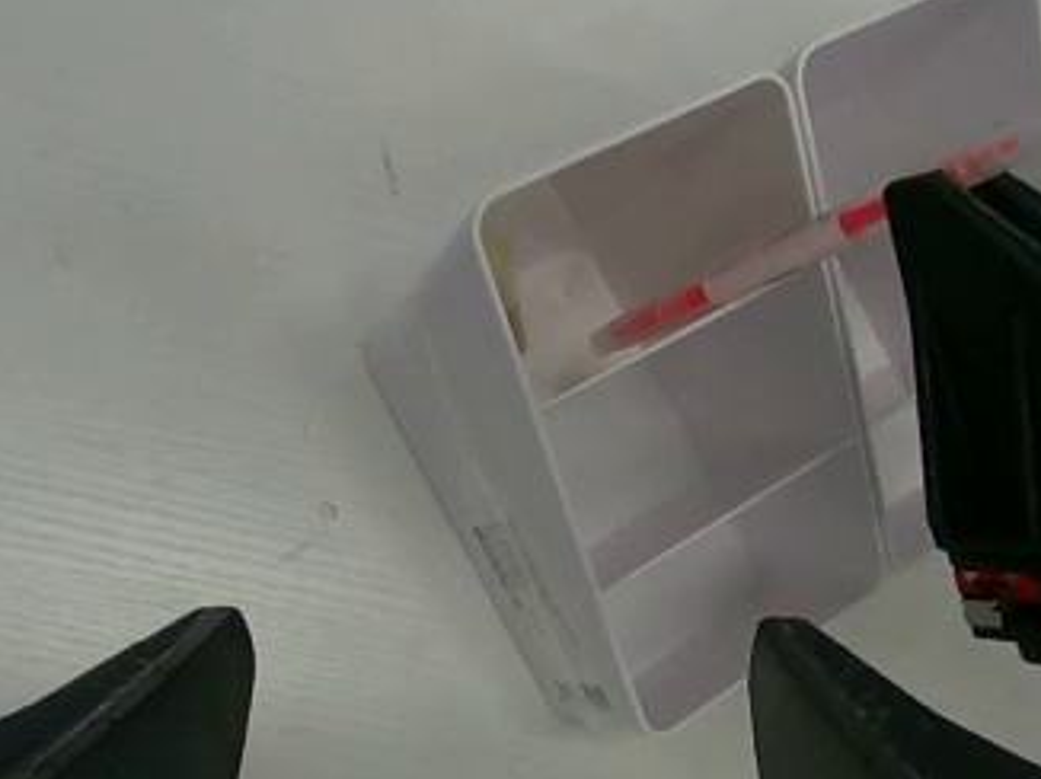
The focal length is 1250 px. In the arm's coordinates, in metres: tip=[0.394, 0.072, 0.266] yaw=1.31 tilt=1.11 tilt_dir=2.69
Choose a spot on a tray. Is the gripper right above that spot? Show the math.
Tray: at (531, 608)
Going straight down, the gripper lands at: (225, 692)
Gap right in the image ≈ 0.084 m
Gap up in the image ≈ 0.026 m
Image right, in the arm's axes = (cos(yaw), sin(yaw)) = (cos(1.31), sin(1.31)) = (0.258, 0.966)
Image up, in the arm's axes = (-sin(yaw), cos(yaw)) = (-0.966, 0.258)
Move = gap right * image right + gap up * image up = 0.084 * (0.258, 0.966) + 0.026 * (-0.966, 0.258) = (-0.003, 0.088) m
Goal = tip + move = (0.394, 0.072) + (-0.003, 0.088) = (0.391, 0.160) m
Length of the move = sqrt((-0.003)^2 + 0.088^2) = 0.088 m
Lined up (within 0.02 m)? 0.088 >= 0.02, so no
